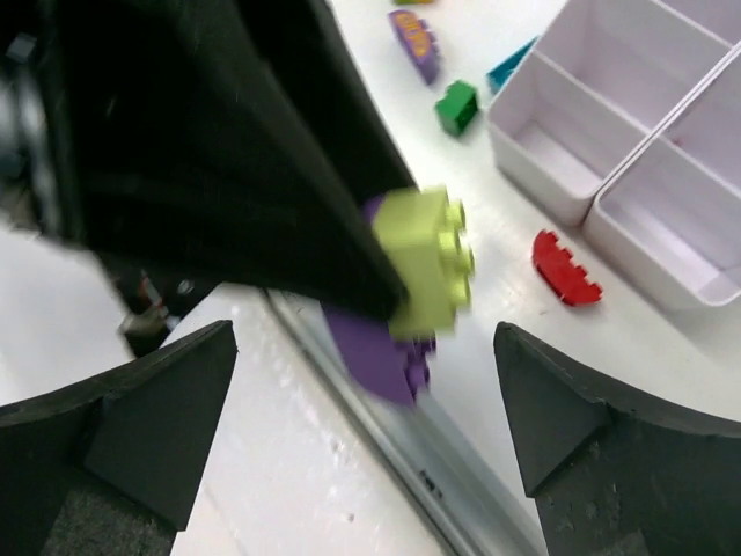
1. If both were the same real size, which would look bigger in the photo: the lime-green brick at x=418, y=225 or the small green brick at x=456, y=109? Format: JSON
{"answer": "the lime-green brick"}
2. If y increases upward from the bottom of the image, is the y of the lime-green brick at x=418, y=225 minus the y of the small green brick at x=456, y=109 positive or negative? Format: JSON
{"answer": "negative"}
